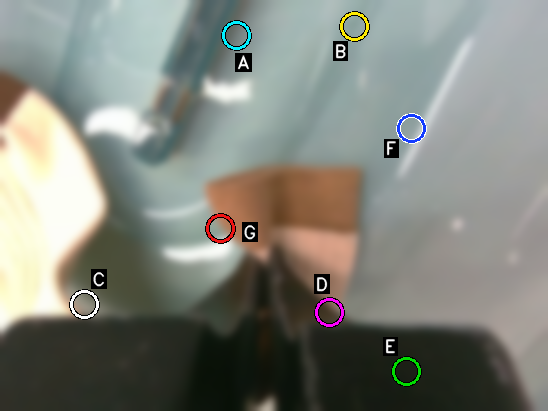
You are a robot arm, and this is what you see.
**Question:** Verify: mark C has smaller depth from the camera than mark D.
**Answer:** No.

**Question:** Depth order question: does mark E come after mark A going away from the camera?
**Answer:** No.

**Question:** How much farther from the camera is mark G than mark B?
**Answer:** I'd say 2.3 cm.

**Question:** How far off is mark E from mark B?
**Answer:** Somewhere around 12.7 cm.

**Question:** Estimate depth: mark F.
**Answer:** Maybe 13.2 cm.

